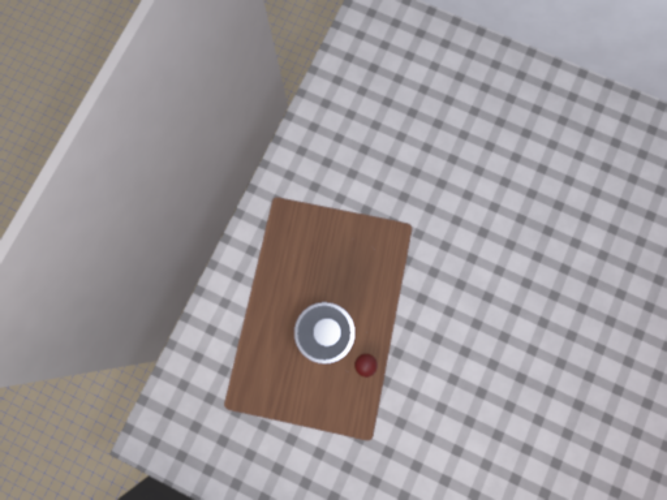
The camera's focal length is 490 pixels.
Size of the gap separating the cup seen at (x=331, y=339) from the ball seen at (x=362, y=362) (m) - 0.04 m
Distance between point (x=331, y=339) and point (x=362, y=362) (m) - 0.07 m
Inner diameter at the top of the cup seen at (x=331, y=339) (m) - 0.08 m
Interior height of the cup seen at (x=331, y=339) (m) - 0.14 m
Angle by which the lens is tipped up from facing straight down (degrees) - 9°
